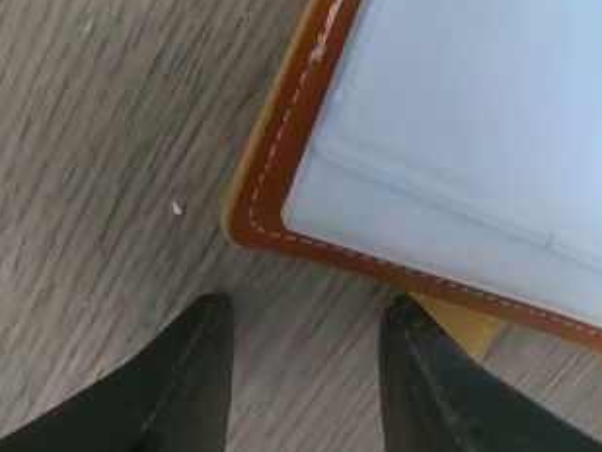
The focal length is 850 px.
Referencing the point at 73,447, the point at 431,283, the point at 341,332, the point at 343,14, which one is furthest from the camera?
the point at 341,332

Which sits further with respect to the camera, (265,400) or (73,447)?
(265,400)

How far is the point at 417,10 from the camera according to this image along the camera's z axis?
0.374 feet

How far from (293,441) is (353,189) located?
0.07 meters

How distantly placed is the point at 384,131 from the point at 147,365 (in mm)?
46

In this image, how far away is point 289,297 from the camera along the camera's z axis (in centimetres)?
15.2

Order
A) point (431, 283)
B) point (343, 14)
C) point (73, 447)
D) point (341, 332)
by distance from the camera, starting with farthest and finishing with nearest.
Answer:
point (341, 332), point (431, 283), point (343, 14), point (73, 447)

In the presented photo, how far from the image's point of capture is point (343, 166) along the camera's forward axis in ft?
0.39

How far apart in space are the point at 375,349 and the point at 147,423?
80 millimetres

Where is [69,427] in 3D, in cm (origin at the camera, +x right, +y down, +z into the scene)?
(-2.4, 2.1, 8.7)

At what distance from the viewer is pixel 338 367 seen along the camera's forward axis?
0.533 ft

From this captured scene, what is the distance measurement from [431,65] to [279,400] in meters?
0.08

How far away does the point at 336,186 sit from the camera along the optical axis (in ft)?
0.40

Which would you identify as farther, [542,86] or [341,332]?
[341,332]

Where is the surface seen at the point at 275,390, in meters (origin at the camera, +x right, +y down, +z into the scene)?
(-0.005, 0.032, 0.164)

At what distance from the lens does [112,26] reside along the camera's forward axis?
12.1 cm

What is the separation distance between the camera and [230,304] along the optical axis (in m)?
0.14

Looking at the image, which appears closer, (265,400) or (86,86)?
(86,86)

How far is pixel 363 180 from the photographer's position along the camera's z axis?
122 millimetres

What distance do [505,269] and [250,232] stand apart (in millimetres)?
42

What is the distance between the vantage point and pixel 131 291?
0.15 m

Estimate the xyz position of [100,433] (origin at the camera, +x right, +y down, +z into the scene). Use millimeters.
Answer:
(-20, 21, 85)

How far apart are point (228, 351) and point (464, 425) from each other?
5.6 centimetres
